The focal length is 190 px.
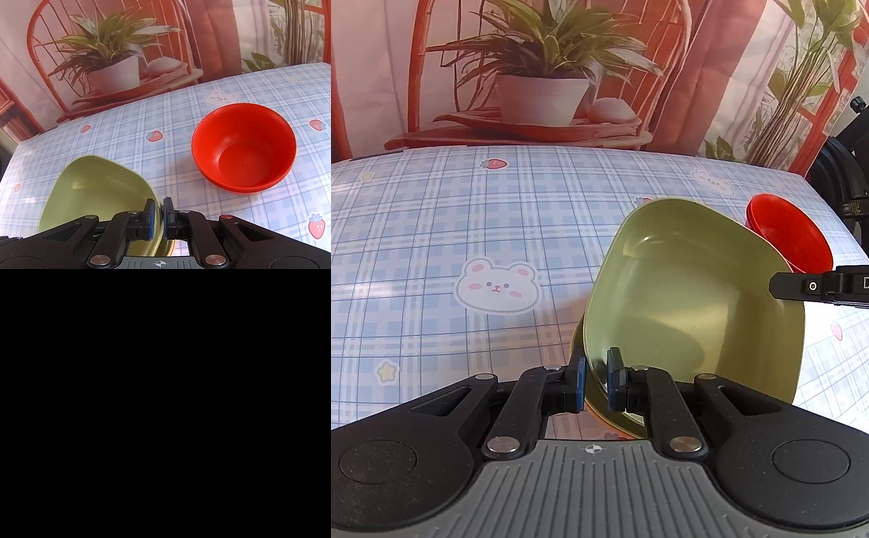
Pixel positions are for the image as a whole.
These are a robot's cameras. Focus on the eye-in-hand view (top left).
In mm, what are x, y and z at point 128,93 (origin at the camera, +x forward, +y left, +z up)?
(523, 99, 113)

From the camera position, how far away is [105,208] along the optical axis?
0.564 ft

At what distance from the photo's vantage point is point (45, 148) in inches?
16.72

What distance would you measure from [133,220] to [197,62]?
1.557 ft

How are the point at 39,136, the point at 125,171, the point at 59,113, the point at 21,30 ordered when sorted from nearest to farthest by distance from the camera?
the point at 125,171 < the point at 21,30 < the point at 39,136 < the point at 59,113

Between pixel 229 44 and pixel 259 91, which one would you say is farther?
pixel 229 44

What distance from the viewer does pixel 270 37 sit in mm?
421

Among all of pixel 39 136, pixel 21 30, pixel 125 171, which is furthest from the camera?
pixel 39 136

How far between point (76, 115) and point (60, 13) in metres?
0.33

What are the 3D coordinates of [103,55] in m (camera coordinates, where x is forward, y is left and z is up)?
(0.440, 0.148, 0.199)

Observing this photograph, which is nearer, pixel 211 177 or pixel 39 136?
pixel 211 177

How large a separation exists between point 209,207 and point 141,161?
129 millimetres

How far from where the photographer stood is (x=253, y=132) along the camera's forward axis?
0.24m

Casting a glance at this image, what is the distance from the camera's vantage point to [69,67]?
45.2 centimetres

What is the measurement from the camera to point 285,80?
13.12 inches

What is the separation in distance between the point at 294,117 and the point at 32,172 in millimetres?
540

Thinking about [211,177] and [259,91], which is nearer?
[211,177]

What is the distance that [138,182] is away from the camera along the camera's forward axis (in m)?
0.16

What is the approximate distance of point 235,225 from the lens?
7.6 centimetres

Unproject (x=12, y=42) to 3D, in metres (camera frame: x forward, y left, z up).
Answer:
(0.359, 0.399, 0.262)

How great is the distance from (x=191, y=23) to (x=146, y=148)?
1.034 ft

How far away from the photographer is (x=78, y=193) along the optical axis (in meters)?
0.18

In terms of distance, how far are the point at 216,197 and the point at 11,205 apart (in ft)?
1.43
